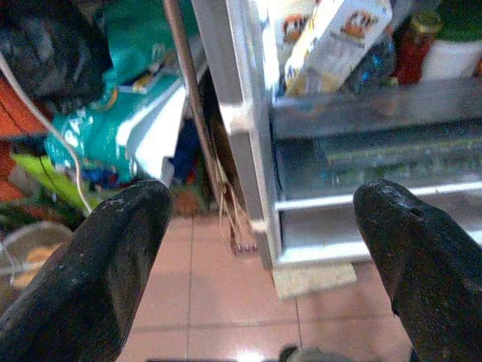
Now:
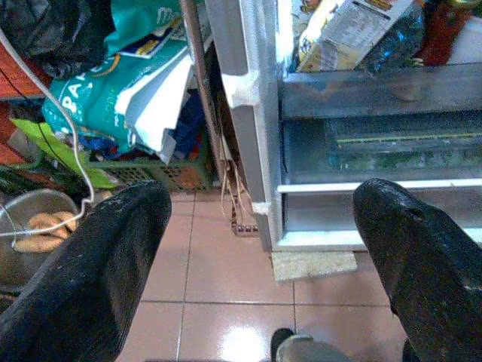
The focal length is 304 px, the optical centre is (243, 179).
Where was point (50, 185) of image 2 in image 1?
[48, 219]
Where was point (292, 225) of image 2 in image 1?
[291, 241]
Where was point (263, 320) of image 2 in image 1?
[268, 339]
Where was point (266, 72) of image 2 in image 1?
[258, 99]
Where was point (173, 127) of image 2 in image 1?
[172, 154]
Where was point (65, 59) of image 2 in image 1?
[66, 96]
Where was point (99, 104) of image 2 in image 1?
[100, 136]
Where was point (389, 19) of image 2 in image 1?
[364, 46]
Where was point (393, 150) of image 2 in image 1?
[380, 163]
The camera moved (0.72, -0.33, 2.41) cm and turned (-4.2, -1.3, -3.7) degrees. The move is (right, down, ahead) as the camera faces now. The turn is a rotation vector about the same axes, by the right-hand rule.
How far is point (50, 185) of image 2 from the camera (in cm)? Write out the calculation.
Match in image 1: (48, 219)
Lens distortion: small
Without the rotation = (48, 219) rotated by (4.2, 1.3, 3.7) degrees = (57, 184)
Shift in x = 57 - 50 = 7 px, too small to triangulate
Estimated depth ≈ 84.4 cm
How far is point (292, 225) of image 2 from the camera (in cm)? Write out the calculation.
Match in image 1: (291, 241)
Lens distortion: small
Without the rotation = (291, 241) rotated by (4.2, 1.3, 3.7) degrees = (294, 221)
Shift in y = 221 - 225 = -4 px, too small to triangulate
Estimated depth ≈ 66.7 cm
